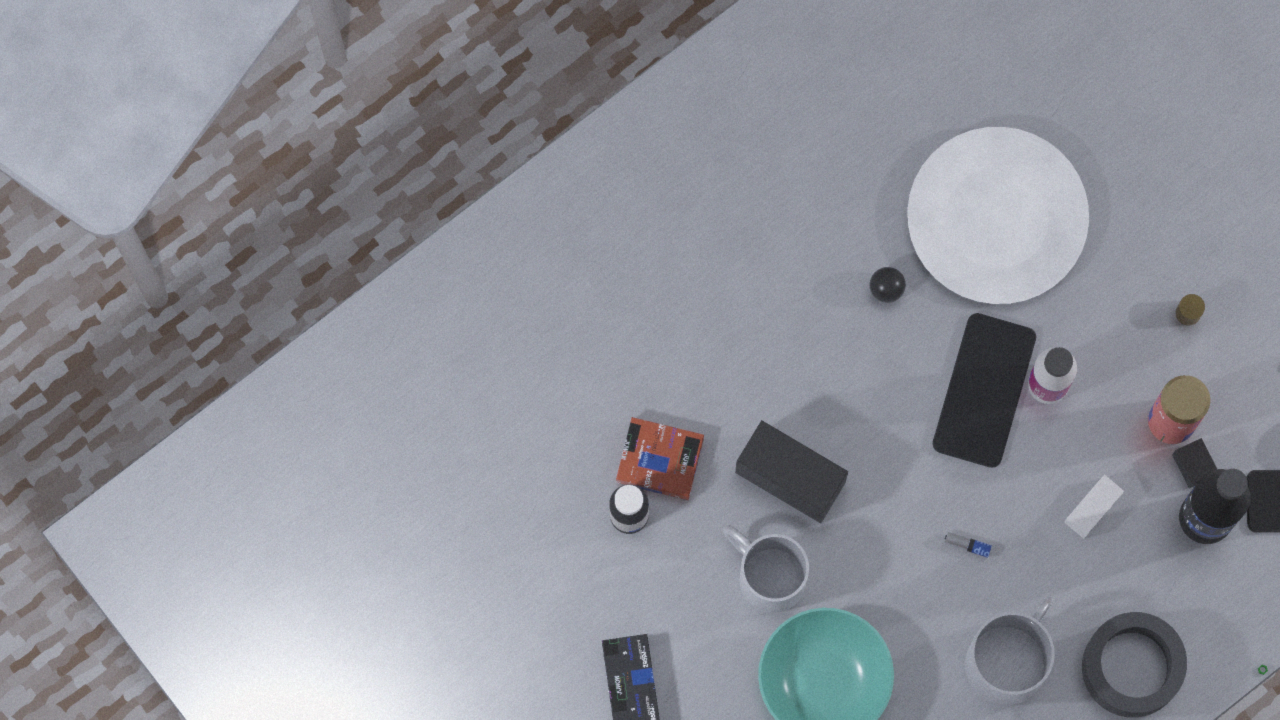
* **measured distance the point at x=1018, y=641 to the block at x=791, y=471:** 0.31 m.
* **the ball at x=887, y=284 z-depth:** 4.97 m.
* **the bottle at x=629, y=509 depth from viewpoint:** 4.85 m.
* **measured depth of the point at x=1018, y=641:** 4.93 m.
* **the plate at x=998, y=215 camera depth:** 5.02 m.
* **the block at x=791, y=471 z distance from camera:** 4.88 m.
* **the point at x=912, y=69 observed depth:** 5.05 m.
